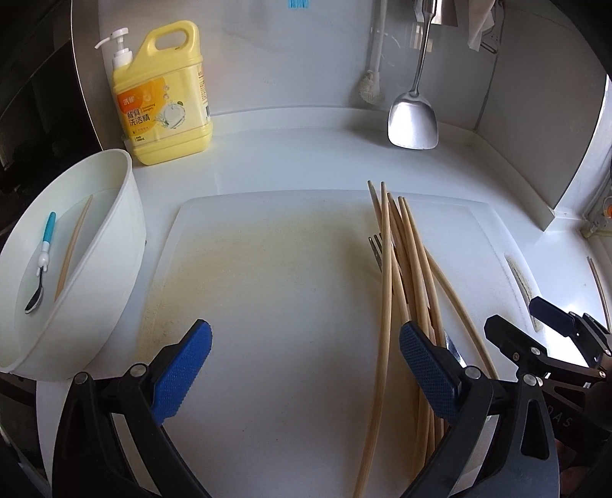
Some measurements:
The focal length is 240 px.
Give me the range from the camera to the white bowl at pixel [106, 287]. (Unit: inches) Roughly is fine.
Approx. 5 in

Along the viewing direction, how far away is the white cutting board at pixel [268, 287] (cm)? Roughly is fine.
Approx. 17 cm

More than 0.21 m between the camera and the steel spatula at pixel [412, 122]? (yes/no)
Yes

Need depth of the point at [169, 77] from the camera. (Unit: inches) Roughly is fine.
Approx. 8 in

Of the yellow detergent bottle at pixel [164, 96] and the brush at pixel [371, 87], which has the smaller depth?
The yellow detergent bottle

